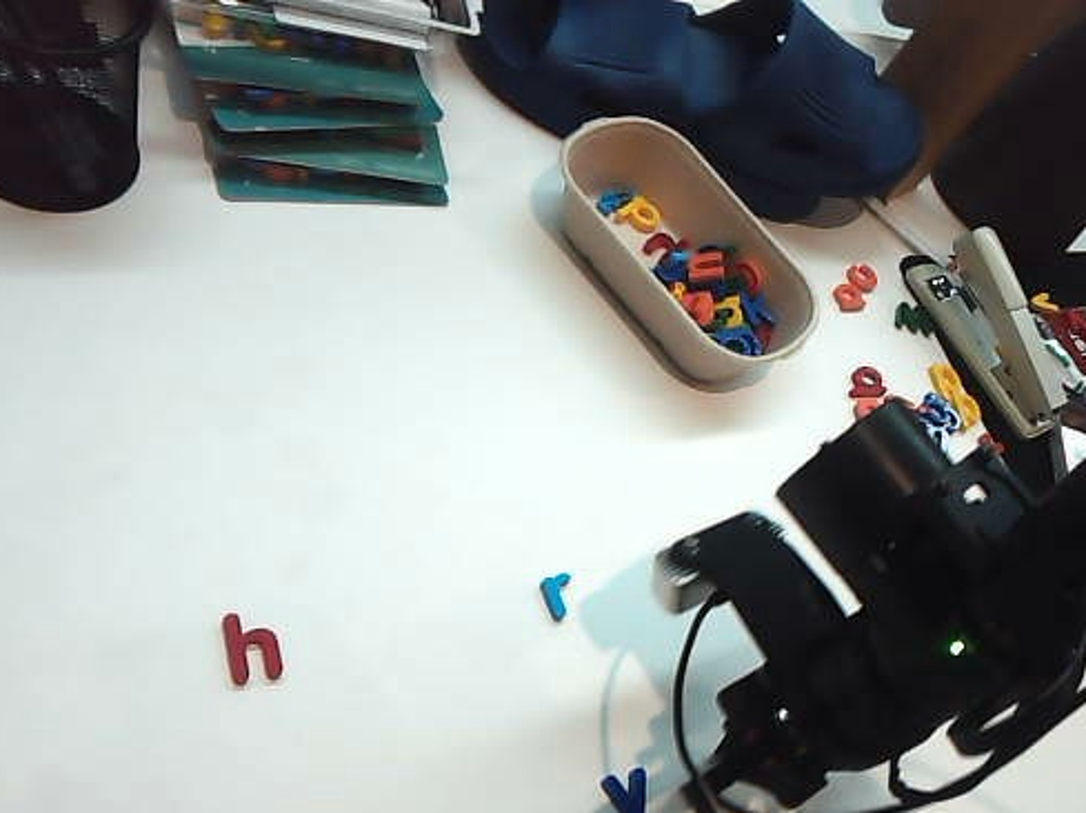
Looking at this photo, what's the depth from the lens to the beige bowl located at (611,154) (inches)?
25.9 inches
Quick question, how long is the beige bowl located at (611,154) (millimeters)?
187 millimeters
